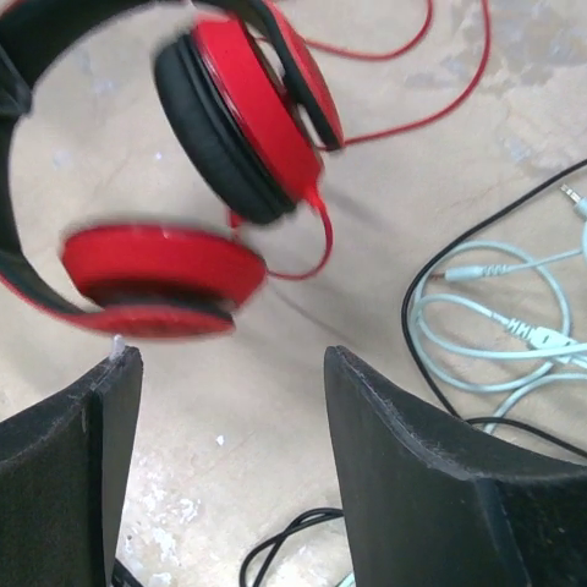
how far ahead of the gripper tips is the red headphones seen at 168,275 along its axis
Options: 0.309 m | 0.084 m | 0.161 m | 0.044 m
0.044 m
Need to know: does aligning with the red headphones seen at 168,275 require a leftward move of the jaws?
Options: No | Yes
Yes
